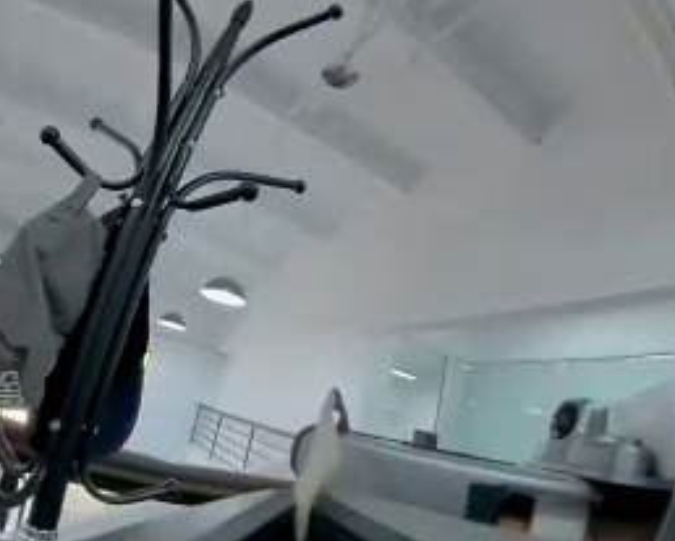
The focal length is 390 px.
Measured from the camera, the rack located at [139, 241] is 38.9 cm away.
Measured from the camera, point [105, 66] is 299.3 cm away.
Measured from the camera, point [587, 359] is 397.9 cm away.
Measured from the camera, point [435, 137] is 327.1 cm away.
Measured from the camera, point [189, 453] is 530.3 cm away.
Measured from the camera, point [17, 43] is 264.7 cm away.
